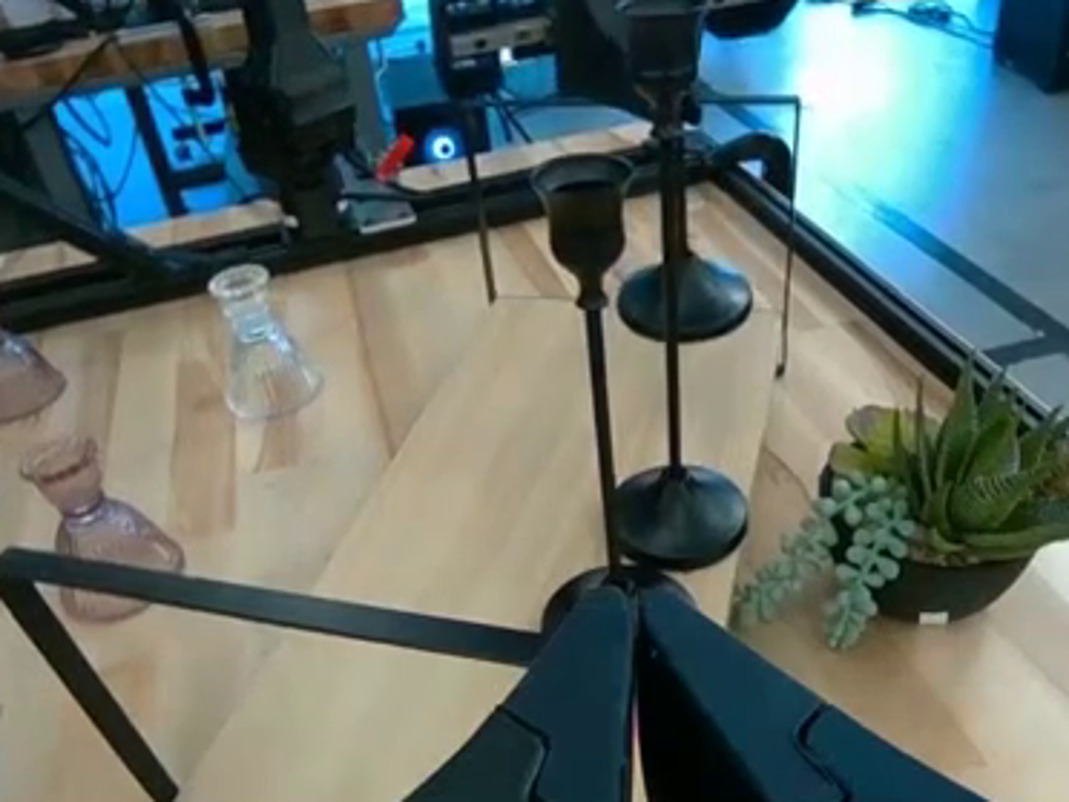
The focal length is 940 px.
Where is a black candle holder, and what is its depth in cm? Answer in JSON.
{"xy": [593, 228], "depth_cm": 35.8}
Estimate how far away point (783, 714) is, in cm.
7.4
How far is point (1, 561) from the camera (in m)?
0.28
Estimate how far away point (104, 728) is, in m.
0.33
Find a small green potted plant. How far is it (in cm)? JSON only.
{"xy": [955, 490], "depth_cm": 39.4}
